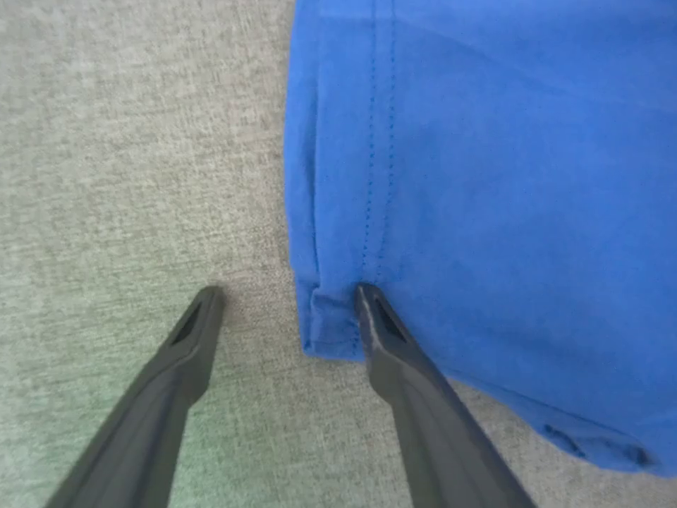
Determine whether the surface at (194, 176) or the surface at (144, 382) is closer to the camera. the surface at (144, 382)
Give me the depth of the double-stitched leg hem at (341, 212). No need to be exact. 4 inches
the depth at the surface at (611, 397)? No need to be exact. 4 inches
